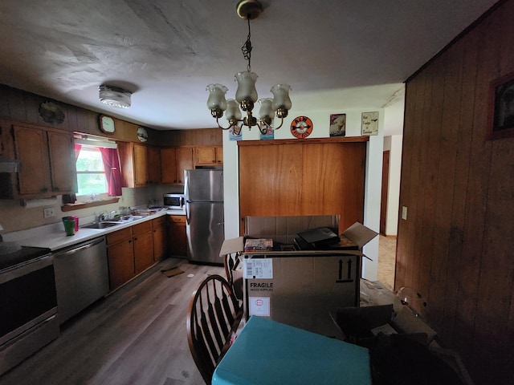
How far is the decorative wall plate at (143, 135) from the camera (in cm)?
362.3
